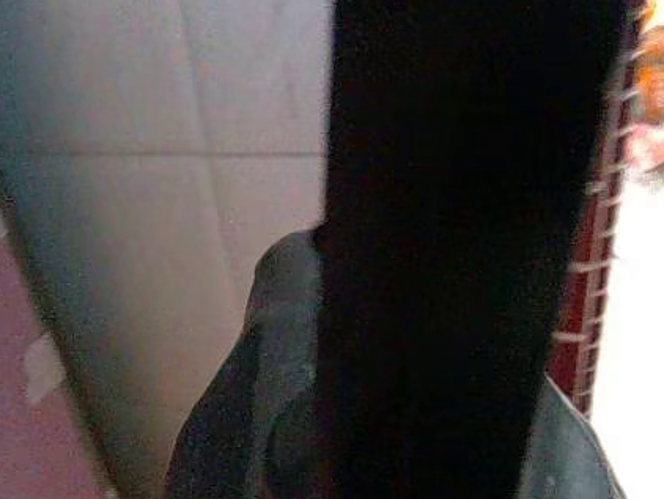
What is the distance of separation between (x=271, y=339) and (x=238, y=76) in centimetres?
35.2

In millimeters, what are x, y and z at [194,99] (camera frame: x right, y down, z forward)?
(-90, -98, 420)

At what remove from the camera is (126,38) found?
0.411m

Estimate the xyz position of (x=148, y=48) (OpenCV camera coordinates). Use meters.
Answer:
(-0.117, -0.129, 0.410)

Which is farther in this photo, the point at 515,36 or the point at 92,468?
the point at 92,468

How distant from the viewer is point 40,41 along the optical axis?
429mm

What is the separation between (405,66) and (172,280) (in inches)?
18.78

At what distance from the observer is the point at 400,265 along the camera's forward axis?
5.6cm

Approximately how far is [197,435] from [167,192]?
0.417 meters

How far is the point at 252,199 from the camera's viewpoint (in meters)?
0.446

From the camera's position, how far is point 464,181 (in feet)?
0.178

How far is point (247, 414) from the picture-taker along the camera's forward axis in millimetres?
64

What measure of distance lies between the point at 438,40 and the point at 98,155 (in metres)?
0.454

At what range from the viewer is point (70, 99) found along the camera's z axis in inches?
17.61

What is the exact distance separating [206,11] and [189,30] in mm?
18

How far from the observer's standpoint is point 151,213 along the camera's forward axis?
0.481 m

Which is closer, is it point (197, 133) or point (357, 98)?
point (357, 98)

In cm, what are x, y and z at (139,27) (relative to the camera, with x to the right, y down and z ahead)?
(-12.2, -14.0, 40.4)

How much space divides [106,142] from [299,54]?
16.6cm

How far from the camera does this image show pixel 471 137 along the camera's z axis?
0.053 meters

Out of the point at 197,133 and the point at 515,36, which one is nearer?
the point at 515,36
